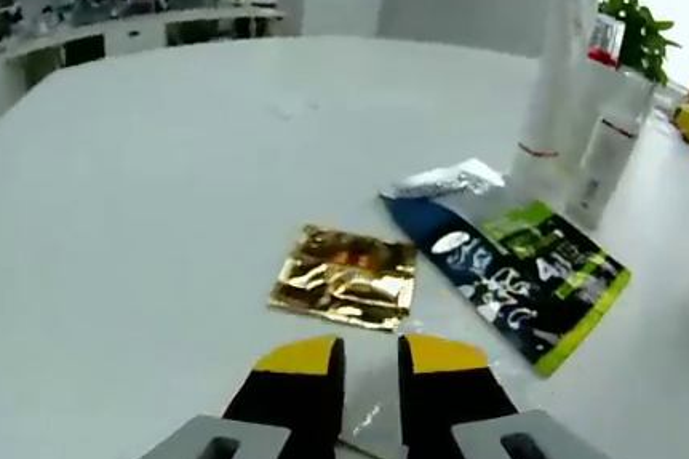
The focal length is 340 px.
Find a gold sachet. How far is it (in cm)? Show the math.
Pixel: (347, 275)
Endpoints: (283, 264), (413, 291)
Apparent span = √((413 - 283)² + (291 - 264)²) = 133 px
True span ≈ 6.5 cm
Distance = focal length · true span / apparent span = 340 · 6.5 / 133 = 16.6 cm
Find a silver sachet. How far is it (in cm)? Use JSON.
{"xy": [451, 178], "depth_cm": 24.9}
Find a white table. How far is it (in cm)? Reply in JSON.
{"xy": [123, 226], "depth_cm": 16.6}
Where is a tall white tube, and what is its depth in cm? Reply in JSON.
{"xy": [550, 98], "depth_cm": 22.4}
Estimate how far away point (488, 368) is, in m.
0.076
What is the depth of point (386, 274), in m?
0.164
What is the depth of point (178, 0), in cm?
281.2
